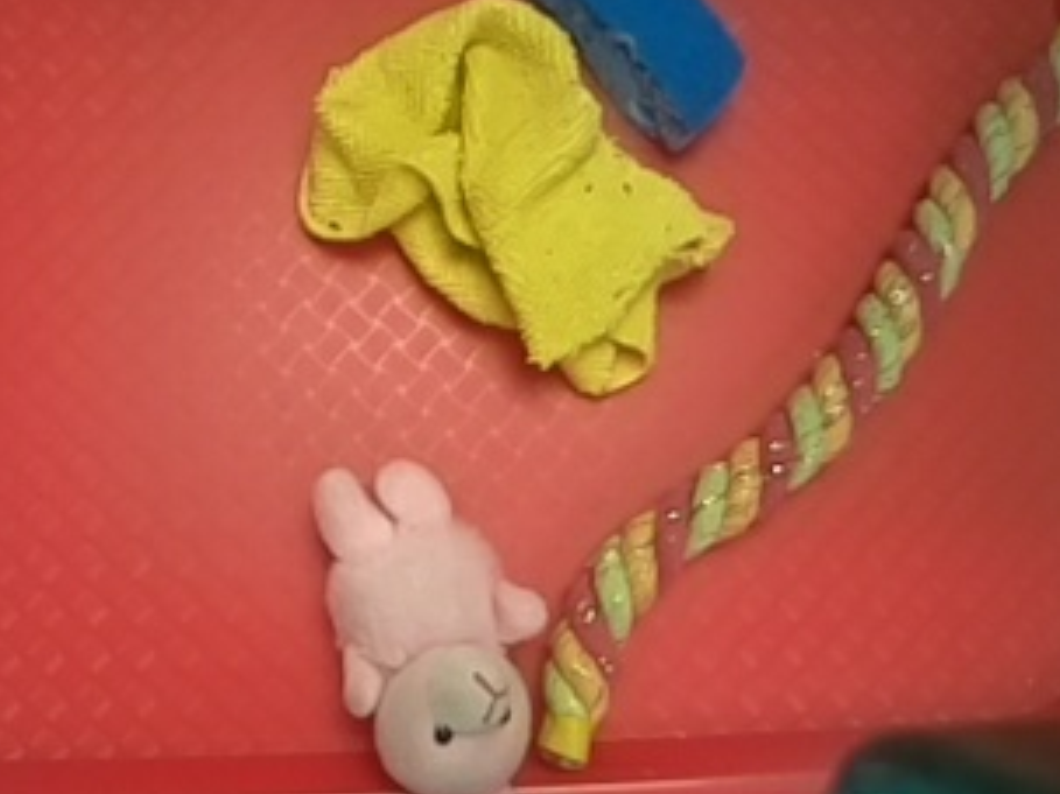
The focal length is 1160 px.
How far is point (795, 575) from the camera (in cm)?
29.2
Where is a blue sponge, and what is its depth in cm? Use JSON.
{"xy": [634, 5], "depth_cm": 28.3}
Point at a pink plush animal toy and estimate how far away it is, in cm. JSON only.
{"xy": [435, 659], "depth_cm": 25.3}
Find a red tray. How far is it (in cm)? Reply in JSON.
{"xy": [43, 344], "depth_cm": 29.5}
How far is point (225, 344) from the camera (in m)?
0.295
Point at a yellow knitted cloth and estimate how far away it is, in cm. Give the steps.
Position in the image: (498, 187)
Opposite edges: (338, 71), (685, 275)
Apparent size = √((685 − 338)² + (275 − 71)²) = 403 px
Real size ≈ 9.8 cm
Depth = focal length × real size ÷ apparent size = 1160 × 9.8 ÷ 403 = 28.2 cm
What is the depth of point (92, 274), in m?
0.296
